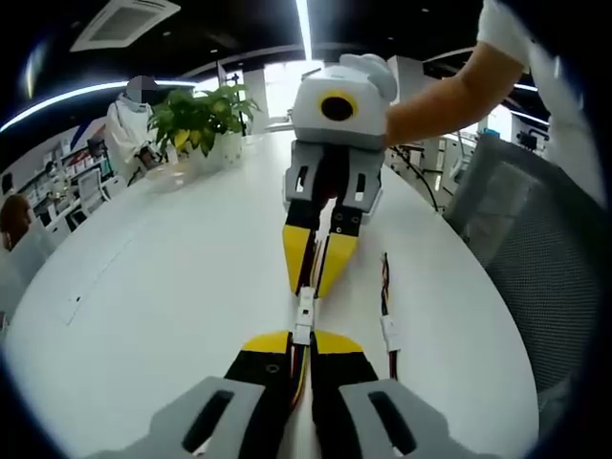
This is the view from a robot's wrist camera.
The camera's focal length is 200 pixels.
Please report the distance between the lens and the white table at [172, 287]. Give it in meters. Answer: approx. 0.192 m
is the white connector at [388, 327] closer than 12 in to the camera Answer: yes
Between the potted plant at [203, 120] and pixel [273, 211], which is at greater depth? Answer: the potted plant at [203, 120]
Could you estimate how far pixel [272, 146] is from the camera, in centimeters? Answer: approx. 88.5 cm
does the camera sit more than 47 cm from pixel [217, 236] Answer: no
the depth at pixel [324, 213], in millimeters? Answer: approx. 303 mm
